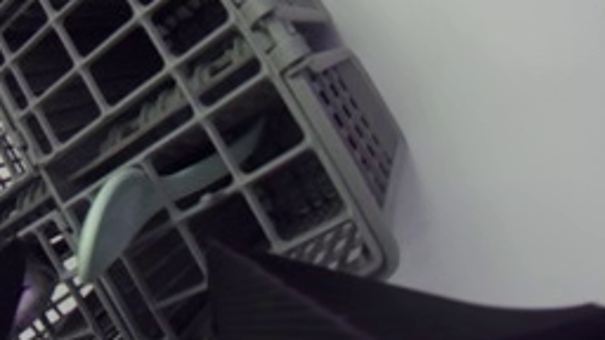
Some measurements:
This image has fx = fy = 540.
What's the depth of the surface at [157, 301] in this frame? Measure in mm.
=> 130 mm
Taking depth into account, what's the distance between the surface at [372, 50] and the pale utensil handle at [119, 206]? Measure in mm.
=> 145 mm
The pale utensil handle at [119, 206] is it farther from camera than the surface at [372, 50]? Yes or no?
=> no
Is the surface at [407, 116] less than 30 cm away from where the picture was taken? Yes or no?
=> yes
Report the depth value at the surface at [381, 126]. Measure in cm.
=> 19.7 cm
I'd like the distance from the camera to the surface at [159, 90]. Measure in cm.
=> 12.3 cm
